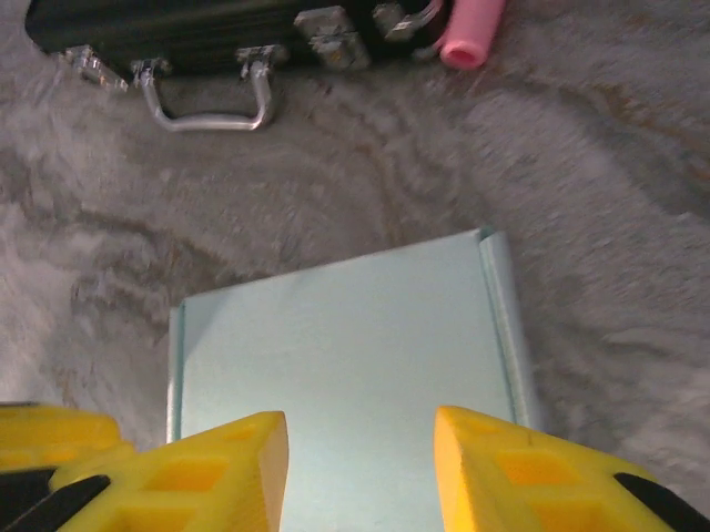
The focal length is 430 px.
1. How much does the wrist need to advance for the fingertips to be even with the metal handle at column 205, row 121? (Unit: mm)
228 millimetres
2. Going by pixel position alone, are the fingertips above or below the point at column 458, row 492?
above
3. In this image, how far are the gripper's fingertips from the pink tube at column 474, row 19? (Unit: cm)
20.0 centimetres
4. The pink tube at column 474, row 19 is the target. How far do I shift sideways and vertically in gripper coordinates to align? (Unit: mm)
right 56 millimetres, up 91 millimetres
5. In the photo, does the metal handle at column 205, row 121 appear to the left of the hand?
yes
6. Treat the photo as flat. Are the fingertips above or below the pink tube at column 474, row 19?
below
